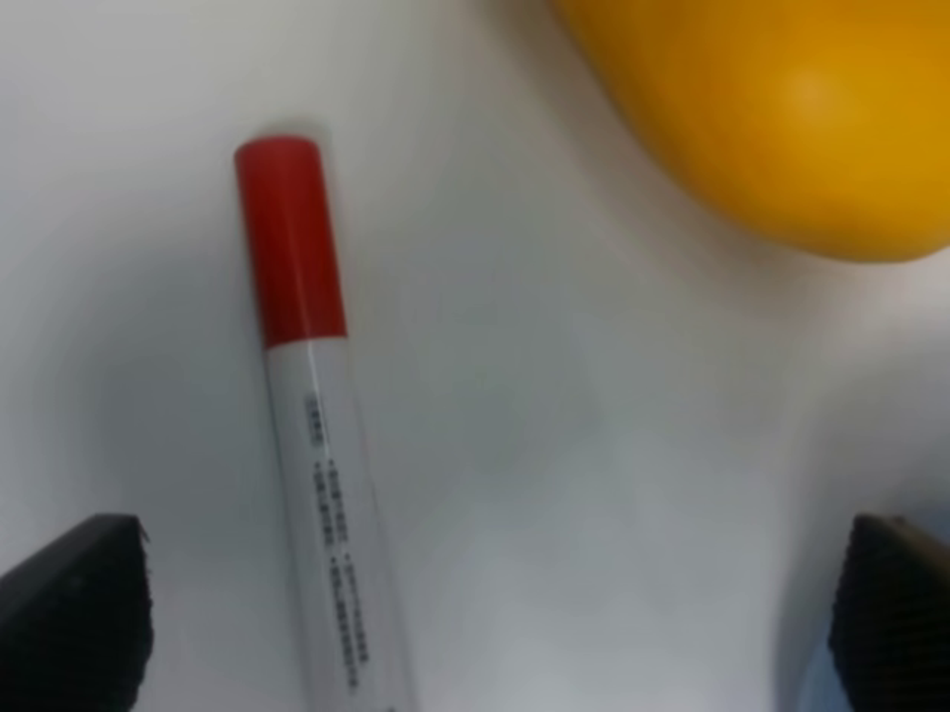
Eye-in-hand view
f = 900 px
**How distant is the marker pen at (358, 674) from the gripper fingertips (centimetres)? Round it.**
roughly 5 cm

